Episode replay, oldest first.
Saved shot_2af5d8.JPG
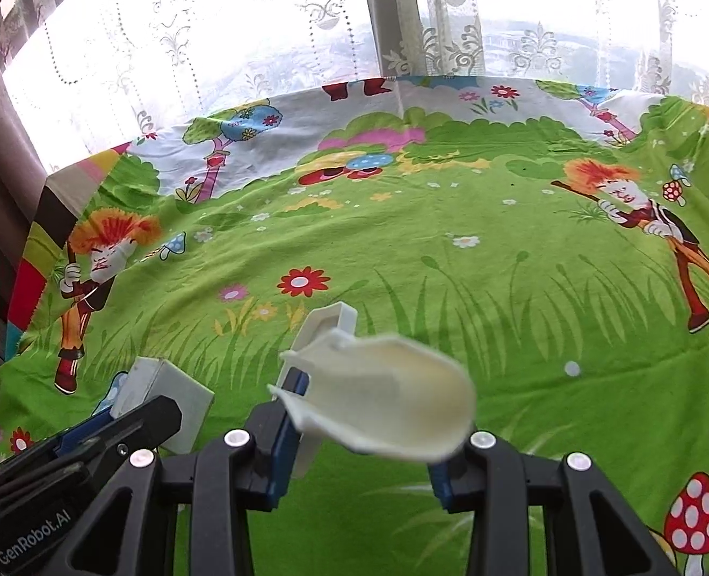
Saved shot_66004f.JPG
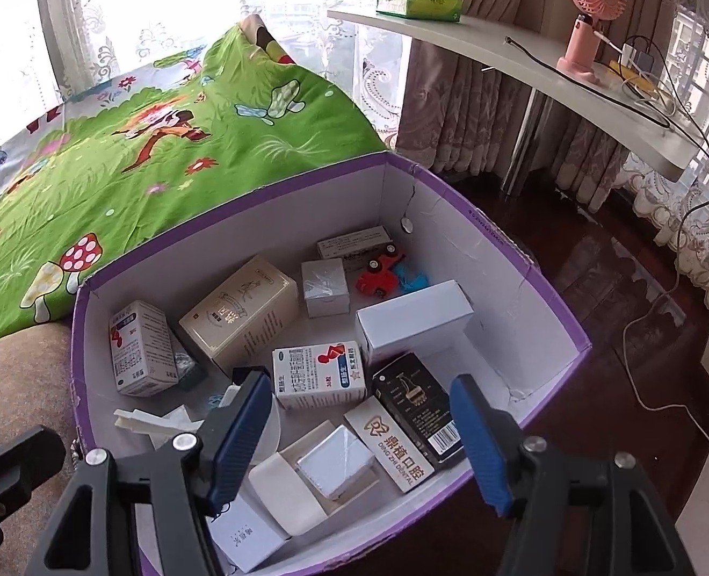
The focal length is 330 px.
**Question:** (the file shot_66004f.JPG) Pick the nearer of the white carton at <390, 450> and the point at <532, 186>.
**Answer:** the white carton at <390, 450>

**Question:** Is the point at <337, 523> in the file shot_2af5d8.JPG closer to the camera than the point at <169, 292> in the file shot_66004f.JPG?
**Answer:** yes

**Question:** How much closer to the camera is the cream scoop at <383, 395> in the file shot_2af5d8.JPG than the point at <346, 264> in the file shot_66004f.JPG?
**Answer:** 0.236 metres

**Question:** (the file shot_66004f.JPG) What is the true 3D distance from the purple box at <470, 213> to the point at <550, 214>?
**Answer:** approximately 1.386 metres

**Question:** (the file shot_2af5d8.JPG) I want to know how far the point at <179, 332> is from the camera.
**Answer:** approximately 0.232 metres

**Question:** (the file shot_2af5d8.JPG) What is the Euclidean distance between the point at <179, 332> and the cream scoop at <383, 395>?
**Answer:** approximately 0.201 metres

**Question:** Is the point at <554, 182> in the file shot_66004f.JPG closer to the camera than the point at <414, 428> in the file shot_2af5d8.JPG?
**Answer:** no

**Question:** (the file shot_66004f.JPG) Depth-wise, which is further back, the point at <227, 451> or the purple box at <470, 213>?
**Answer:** the purple box at <470, 213>

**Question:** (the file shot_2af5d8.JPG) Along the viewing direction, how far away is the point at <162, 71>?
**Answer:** approximately 0.425 metres

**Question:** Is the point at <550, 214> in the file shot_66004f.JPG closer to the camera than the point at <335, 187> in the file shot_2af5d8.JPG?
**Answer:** no

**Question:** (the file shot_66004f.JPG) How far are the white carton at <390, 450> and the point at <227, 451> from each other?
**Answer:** approximately 0.187 metres

